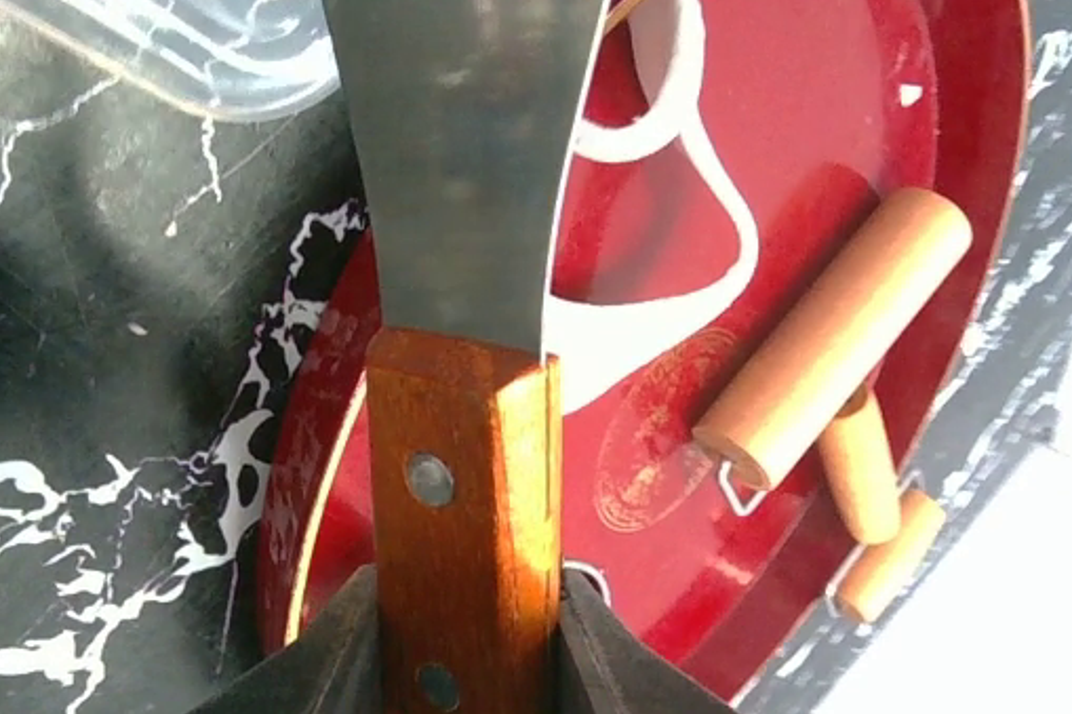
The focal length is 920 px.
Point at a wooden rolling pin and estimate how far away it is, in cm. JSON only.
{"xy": [843, 325], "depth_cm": 27.4}
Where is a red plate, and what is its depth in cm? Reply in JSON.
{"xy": [862, 104], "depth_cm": 26.4}
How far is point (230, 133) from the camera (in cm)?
14.6
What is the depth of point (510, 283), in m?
0.097
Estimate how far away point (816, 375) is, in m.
0.271
